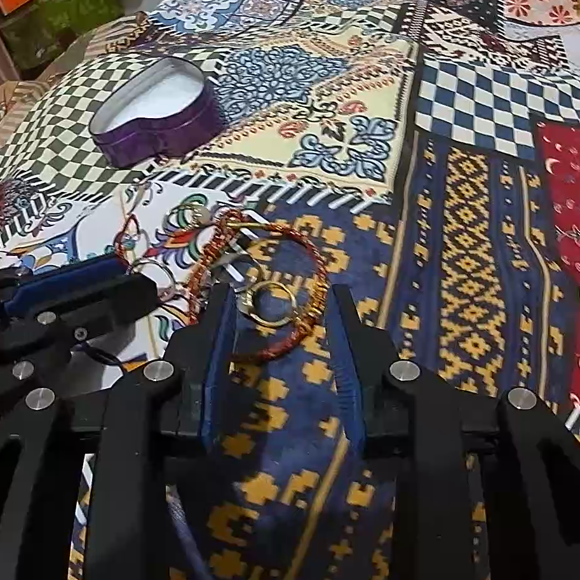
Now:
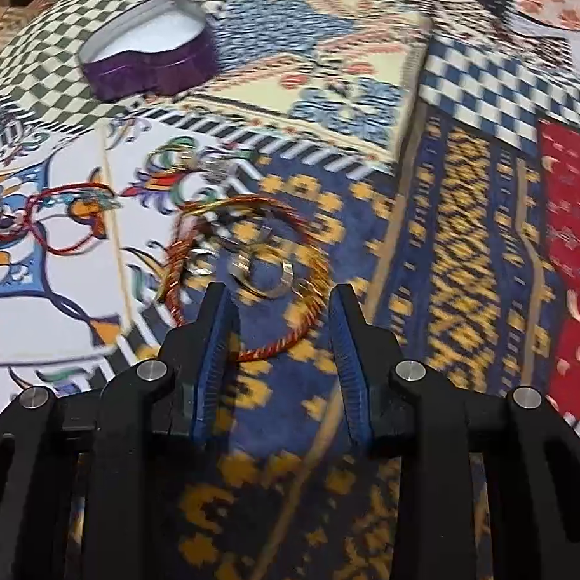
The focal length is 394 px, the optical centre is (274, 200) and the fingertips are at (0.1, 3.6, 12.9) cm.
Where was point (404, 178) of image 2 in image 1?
[405, 205]
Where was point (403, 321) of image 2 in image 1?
[412, 335]
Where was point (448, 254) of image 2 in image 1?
[455, 269]
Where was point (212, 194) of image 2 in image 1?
[225, 244]
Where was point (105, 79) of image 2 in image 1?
[118, 148]
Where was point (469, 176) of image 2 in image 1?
[470, 193]
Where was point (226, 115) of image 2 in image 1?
[232, 170]
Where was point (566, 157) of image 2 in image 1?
[568, 156]
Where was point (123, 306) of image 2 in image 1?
[150, 346]
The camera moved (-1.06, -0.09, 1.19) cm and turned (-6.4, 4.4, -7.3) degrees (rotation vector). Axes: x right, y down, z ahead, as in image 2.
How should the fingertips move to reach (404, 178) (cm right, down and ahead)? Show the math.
In image 1: (405, 205)
Lens distortion: small
Without the rotation = (405, 205) rotated by (6.4, -4.4, 7.3) degrees = (374, 176)
Disparity in x = 374 - 404 = -30 px
Pixels from centre = 374 - 274 = 100 px
Depth = (focal length · move right - pixels from centre · move ahead) / disparity = (394 · (-1.06) - 100 · 1.19) / (-30) = (-417.64 - 119) / (-30) = -536.64 / (-30) = 17.9 cm
Right of the camera ≈ 6.2 cm
Down from the camera ≈ -1.0 cm
From the fingertips = (right, down, depth) - fingertips = (6.2, -1.0, 17.9) - (0.1, 3.6, 12.9) = (6.1, -4.6, 5.0) cm
Between the fingers? no
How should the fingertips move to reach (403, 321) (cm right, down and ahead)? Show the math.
In image 1: (412, 335)
Lens distortion: large, but it has little effect on this depth
Without the rotation = (412, 335) rotated by (6.4, -4.4, 7.3) degrees = (361, 299)
Disparity in x = 361 - 403 = -42 px
Pixels from centre = 361 - 274 = 87 px
Depth = (focal length · move right - pixels from centre · move ahead) / disparity = (394 · (-1.06) - 87 · 1.19) / (-42) = (-417.64 - 103.53) / (-42) = -521.17 / (-42) = 12.4 cm
Right of the camera ≈ 4.4 cm
Down from the camera ≈ 4.1 cm
From the fingertips = (right, down, depth) - fingertips = (4.4, 4.1, 12.4) - (0.1, 3.6, 12.9) = (4.3, 0.5, -0.5) cm
Between the fingers? maybe
